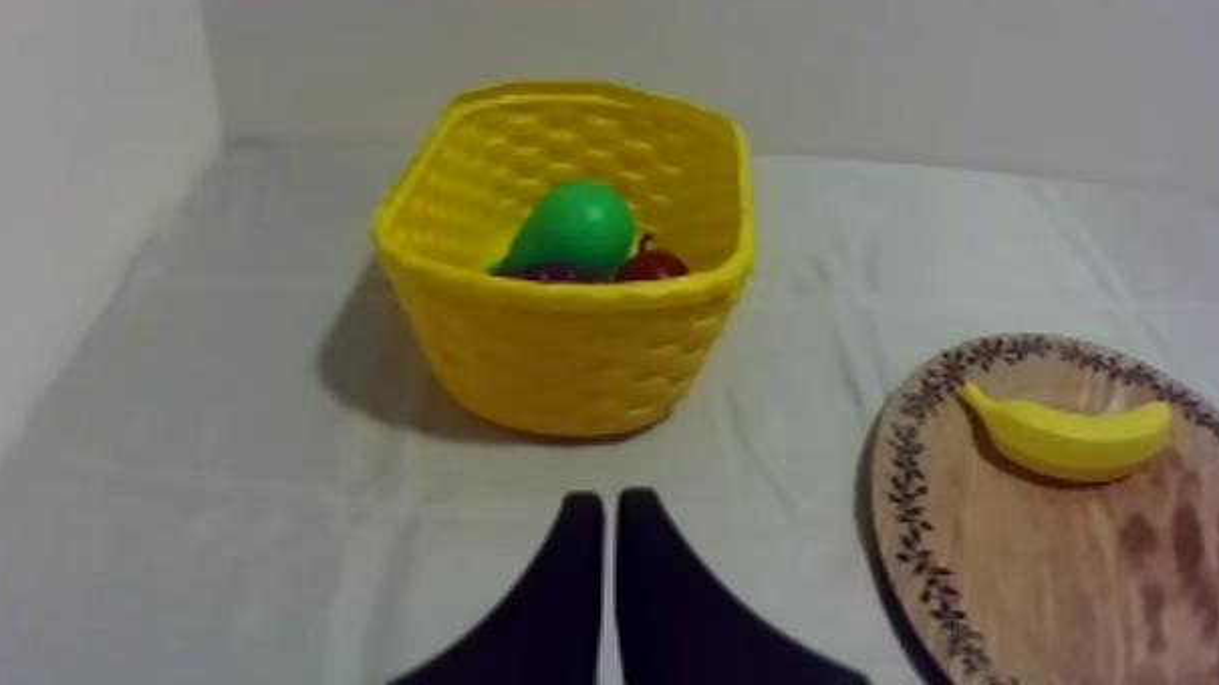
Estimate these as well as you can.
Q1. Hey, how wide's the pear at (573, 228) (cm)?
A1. My estimate is 6.9 centimeters.

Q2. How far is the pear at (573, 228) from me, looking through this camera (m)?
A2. Estimated at 0.453 meters.

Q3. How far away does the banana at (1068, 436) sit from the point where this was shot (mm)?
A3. Approximately 368 millimeters.

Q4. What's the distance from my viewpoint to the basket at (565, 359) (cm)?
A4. That's 35.2 centimeters.

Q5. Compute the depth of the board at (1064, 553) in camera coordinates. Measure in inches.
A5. About 13.2 inches from the camera.

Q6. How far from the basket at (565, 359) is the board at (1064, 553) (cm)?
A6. Around 27.6 centimeters.

